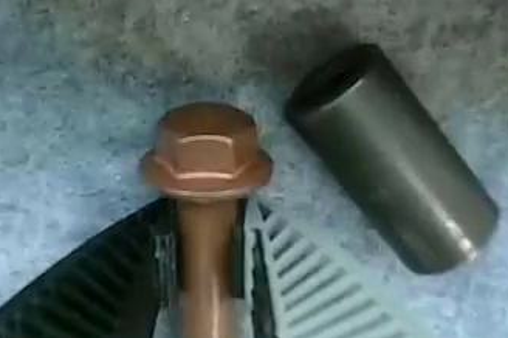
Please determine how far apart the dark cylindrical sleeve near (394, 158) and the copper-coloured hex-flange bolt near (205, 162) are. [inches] 1 in
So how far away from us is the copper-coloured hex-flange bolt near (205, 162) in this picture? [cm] 10 cm
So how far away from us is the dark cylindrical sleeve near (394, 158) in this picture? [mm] 100 mm
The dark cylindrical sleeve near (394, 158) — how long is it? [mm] 37 mm
